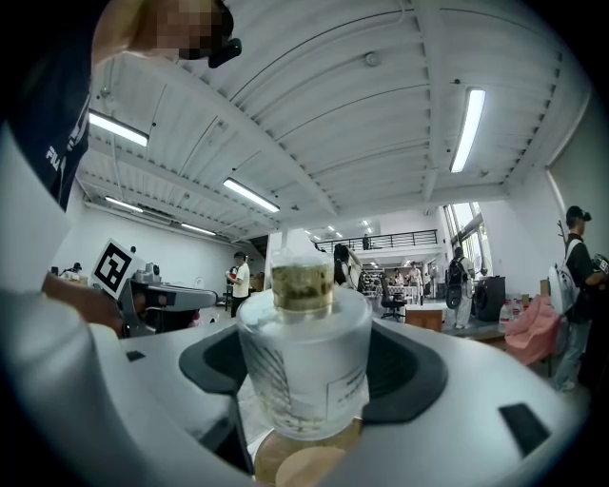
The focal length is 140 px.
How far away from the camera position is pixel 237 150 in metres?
1.760

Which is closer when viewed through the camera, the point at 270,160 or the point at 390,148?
the point at 390,148

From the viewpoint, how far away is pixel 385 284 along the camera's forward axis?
3.149 metres

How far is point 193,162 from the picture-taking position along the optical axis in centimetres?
184.9

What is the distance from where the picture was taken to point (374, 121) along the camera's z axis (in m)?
1.255

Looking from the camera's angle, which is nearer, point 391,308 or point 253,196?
point 253,196

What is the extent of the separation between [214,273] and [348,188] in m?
5.814

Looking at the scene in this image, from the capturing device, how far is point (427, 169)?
1643 mm

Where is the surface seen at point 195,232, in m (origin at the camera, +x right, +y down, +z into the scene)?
(-4.288, -0.494, 4.738)

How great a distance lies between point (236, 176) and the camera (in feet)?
7.607

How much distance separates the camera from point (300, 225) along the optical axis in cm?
387.5

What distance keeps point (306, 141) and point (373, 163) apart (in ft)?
3.457

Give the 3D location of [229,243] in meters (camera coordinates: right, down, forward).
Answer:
(-3.260, -0.056, 5.679)

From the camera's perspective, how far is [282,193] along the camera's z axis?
2.873 meters

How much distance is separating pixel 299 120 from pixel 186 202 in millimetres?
3602

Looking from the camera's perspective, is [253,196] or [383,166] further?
[253,196]

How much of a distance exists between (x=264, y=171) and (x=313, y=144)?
987 mm
